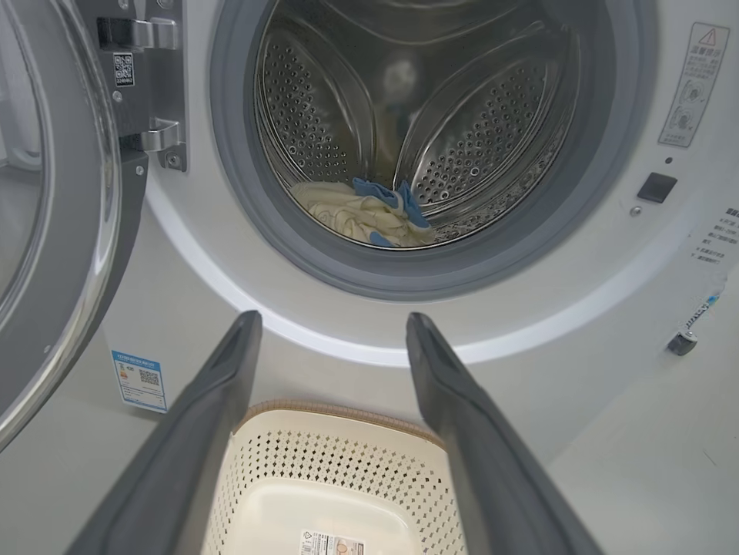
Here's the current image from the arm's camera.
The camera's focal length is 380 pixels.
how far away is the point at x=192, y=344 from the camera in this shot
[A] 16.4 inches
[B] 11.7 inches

A

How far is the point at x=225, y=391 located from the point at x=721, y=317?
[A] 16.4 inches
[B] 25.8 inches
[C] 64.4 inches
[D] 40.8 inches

C

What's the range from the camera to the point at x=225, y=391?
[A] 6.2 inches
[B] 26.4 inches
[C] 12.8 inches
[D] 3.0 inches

D

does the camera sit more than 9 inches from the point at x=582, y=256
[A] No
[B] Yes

B

